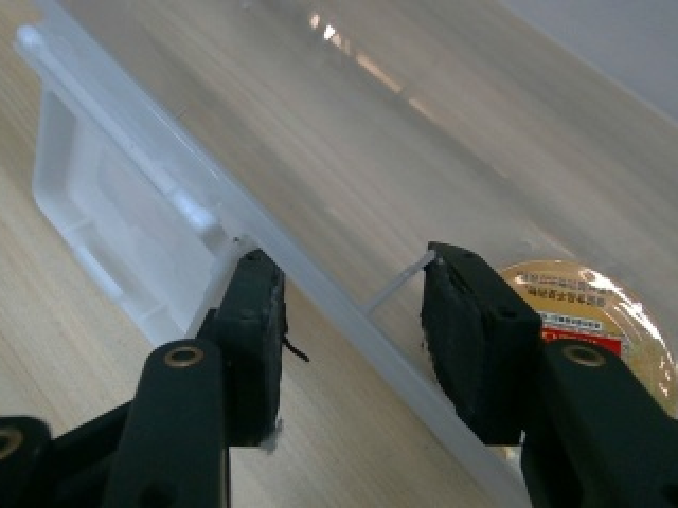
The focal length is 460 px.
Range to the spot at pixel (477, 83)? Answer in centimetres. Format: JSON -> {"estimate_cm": 19.7}
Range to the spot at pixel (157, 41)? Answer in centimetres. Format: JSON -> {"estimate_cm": 20.5}
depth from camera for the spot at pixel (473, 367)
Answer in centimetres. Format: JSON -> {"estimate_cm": 7.9}
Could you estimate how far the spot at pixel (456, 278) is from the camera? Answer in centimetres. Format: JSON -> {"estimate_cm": 8.9}
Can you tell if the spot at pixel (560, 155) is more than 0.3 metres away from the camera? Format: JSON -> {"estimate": false}
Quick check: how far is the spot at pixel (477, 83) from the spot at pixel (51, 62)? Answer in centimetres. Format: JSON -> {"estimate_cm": 16.2}
